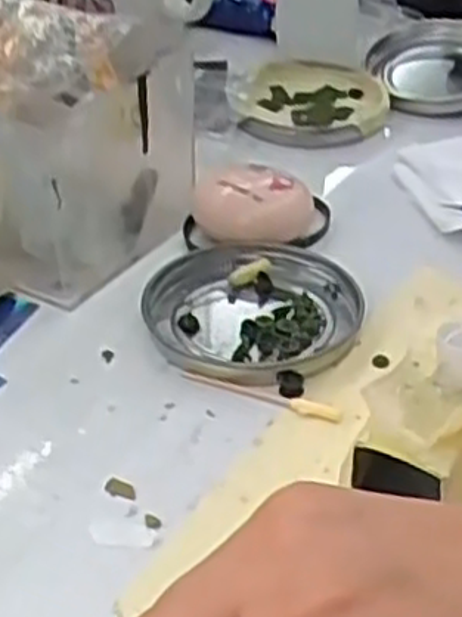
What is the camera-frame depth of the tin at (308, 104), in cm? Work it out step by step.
Opposite edges: (228, 98), (389, 111)
Actual span across the view ~ 8.2 cm
Span in the image = sqrt((389 - 228)**2 + (111 - 98)**2) = 162 px
Focal length ~ 1000 px
Depth = focal length * actual span / span in the image = 1000 * 8.2 / 162 = 50.6 cm
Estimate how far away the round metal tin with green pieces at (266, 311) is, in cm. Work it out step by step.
Opposite edges: (141, 314), (365, 314)
Actual span across the view ~ 8.3 cm
Span in the image = 365 - 141 = 224 px
Depth = focal length * actual span / span in the image = 1000 * 8.3 / 224 = 37.1 cm
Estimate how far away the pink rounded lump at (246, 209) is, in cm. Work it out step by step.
Opposite edges: (191, 207), (314, 207)
Actual span across the view ~ 5.0 cm
Span in the image = 314 - 191 = 123 px
Depth = focal length * actual span / span in the image = 1000 * 5.0 / 123 = 40.7 cm
